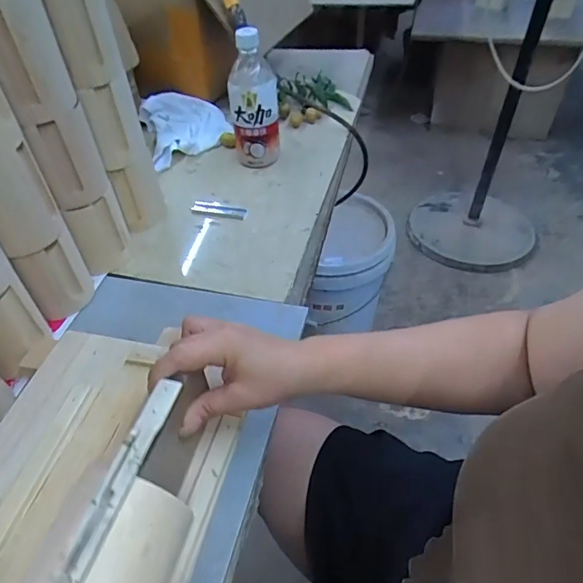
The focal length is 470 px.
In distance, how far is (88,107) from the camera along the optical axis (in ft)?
1.622

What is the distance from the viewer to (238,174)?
27.96 inches

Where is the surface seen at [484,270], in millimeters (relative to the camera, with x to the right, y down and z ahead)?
(629, -68, 1555)

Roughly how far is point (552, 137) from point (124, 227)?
211.5 centimetres

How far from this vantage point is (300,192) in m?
0.659

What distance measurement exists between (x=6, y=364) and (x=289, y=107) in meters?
0.586

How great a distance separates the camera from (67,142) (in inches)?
18.48

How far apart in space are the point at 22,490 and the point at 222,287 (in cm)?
28.1

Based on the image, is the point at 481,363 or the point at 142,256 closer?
the point at 481,363

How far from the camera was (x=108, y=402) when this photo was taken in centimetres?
40.3

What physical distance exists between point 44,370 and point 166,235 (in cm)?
24.3

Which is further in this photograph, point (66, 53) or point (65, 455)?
point (66, 53)

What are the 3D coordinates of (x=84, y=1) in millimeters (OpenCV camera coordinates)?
(-199, -280, 444)

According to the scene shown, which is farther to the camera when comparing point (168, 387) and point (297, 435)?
point (297, 435)

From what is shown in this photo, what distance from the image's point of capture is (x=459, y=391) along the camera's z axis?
352mm

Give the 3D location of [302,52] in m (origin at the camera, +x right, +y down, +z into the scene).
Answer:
(0.023, -0.513, 1.010)

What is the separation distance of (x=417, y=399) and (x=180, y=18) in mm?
685

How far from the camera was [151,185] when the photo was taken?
0.628m

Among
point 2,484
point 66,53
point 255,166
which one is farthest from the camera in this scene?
point 255,166

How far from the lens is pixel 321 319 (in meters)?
1.150

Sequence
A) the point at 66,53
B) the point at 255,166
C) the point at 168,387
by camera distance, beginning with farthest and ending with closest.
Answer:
the point at 255,166, the point at 66,53, the point at 168,387

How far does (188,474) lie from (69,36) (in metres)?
0.426

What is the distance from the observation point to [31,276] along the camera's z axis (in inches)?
18.61
